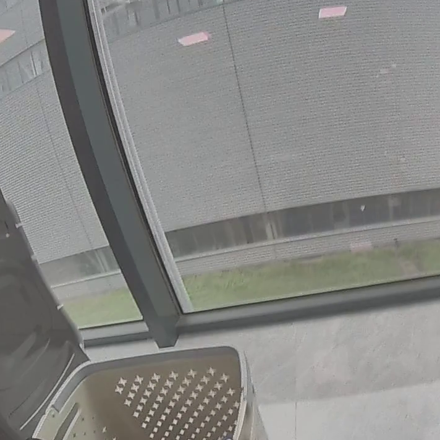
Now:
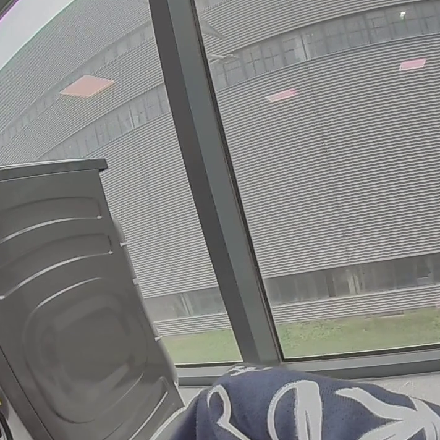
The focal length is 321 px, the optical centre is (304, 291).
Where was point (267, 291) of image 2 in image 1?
[169, 248]
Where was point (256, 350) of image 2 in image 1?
[154, 308]
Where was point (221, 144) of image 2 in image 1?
[106, 112]
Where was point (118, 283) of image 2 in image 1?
[16, 260]
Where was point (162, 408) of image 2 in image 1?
[70, 367]
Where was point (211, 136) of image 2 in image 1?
[95, 106]
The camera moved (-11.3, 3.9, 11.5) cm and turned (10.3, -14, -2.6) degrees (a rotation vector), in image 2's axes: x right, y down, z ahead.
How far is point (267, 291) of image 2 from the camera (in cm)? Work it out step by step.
Same point in image 1: (169, 248)
Lens distortion: too large to triangulate
Estimated depth: about 113.0 cm
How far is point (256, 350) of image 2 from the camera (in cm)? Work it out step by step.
Same point in image 1: (154, 308)
Lens distortion: too large to triangulate
Estimated depth: about 103.9 cm
